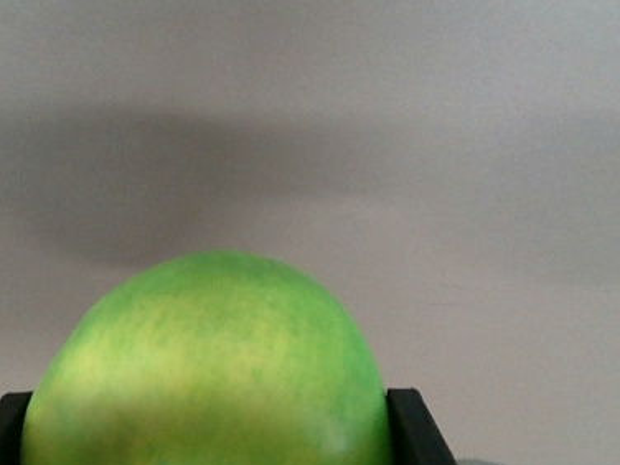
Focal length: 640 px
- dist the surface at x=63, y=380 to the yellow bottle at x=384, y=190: no yellow bottle visible
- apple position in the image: x=205, y=416
